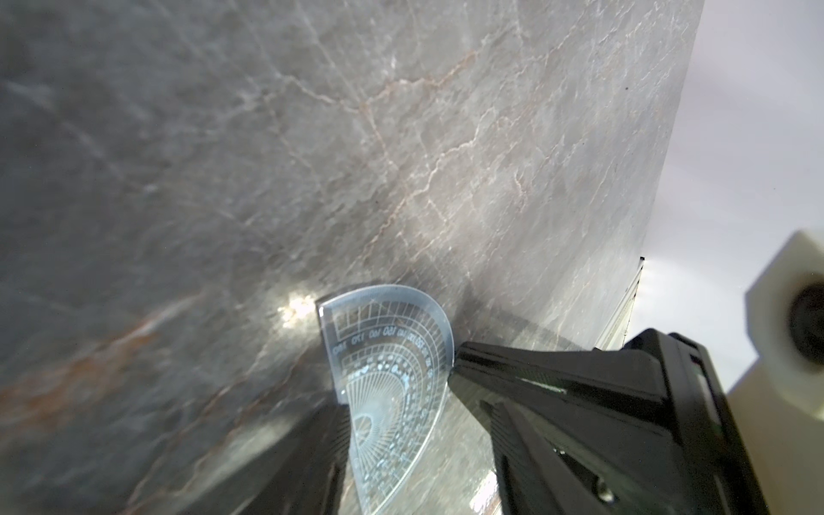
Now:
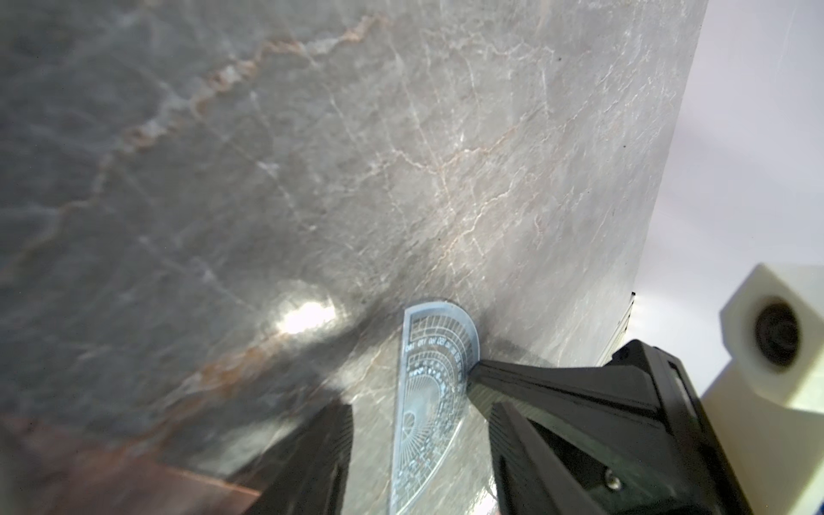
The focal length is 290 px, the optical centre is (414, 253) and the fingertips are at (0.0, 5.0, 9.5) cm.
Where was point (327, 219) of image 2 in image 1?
[175, 176]
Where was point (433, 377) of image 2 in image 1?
[389, 372]
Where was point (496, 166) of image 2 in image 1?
[453, 106]
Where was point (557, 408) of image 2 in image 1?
[544, 406]
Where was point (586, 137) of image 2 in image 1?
[577, 73]
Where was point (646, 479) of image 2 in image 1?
[640, 495]
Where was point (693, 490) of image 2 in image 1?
[700, 512]
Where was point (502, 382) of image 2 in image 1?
[482, 373]
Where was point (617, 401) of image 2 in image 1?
[619, 390]
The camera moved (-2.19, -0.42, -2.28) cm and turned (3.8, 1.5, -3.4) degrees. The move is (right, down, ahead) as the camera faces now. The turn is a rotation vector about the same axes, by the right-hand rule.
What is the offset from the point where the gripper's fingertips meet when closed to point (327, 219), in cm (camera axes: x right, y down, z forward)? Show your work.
In image 1: (175, 176)
Lens distortion: small
With the camera's turn undone = (175, 176) rotated by (-3.8, -1.5, 3.4) degrees = (171, 181)
Parallax in x = 171 - 327 = -156 px
Pixels from centre = 171 - 414 = -243 px
Depth = (focal length * move right - pixels from centre * move ahead) / parallax = (290 * (-2.19) - (-243) * (-2.28)) / (-156) = (-635.1 - 554.04) / (-156) = -1189.14 / (-156) = 7.6 cm
Right of the camera = (x - centre x) * depth / focal length = (327 - 414) * 7.6 / 290 = -2.3 cm
Down from the camera = (y - centre y) * depth / focal length = (219 - 253) * 7.6 / 290 = -0.9 cm
From the fingertips = (right, down, depth) - fingertips = (-2.3, -0.9, 7.6) - (0.0, 5.0, 9.5) = (-2.3, -5.9, -1.9) cm
Would the fingertips close on that exact spot? no
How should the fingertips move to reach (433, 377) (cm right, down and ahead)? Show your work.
In image 1: (389, 372)
Lens distortion: small
With the camera's turn undone = (389, 372) rotated by (-3.8, -1.5, 3.4) degrees = (373, 394)
Parallax in x = 373 - 433 = -60 px
Pixels from centre = 373 - 414 = -41 px
Depth = (focal length * move right - pixels from centre * move ahead) / parallax = (290 * (-2.19) - (-41) * (-2.28)) / (-60) = (-635.1 - 93.48) / (-60) = -728.58 / (-60) = 12.1 cm
Right of the camera ~ 0.8 cm
Down from the camera ~ 4.8 cm
From the fingertips = (right, down, depth) - fingertips = (0.8, 4.8, 12.1) - (0.0, 5.0, 9.5) = (0.8, -0.2, 2.6) cm
Would the fingertips close on that exact spot? no
